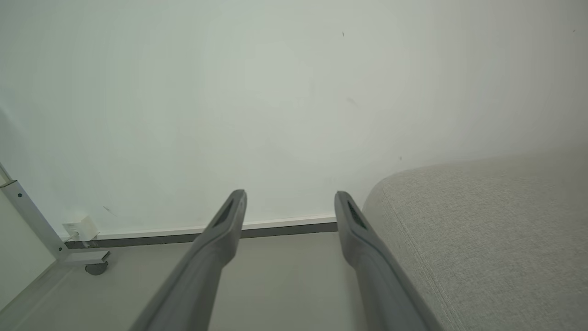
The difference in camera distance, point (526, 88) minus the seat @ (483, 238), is 285 mm.
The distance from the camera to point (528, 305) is 180 mm.
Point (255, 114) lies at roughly 617 mm from the camera.
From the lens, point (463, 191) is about 318 mm away.
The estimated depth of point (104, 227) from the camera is 856 mm.
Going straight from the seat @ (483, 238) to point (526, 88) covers 562 mm.
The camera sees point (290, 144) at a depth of 651 mm.
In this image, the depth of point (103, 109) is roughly 633 mm.
